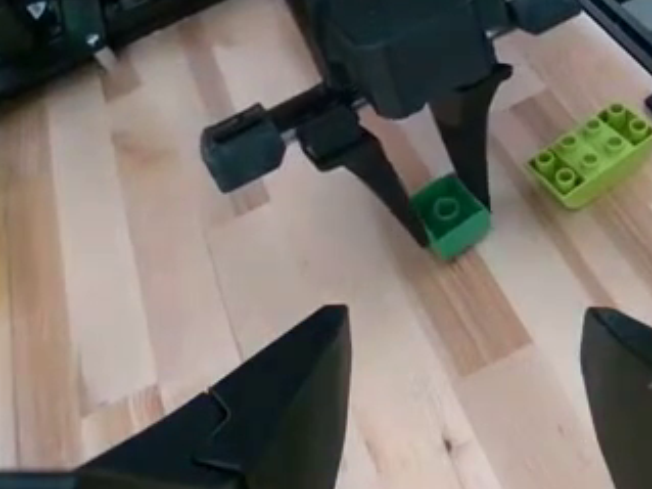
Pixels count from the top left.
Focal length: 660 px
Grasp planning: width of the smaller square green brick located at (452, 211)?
1.2 inches
